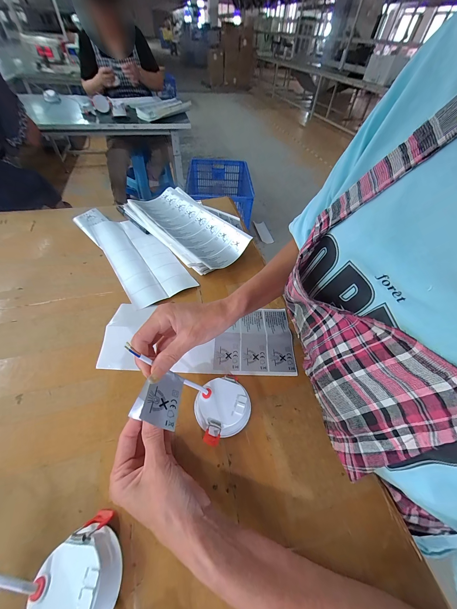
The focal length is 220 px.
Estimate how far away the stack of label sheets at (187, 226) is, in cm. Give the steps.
Opposite edges: (129, 199), (213, 271)
Physical size ~ 26.2 cm
Apparent size = sqrt((213 - 129)**2 + (271 - 199)**2) = 111 px
Depth = focal length * physical size / apparent size = 220 * 26.2 / 111 = 51.9 cm
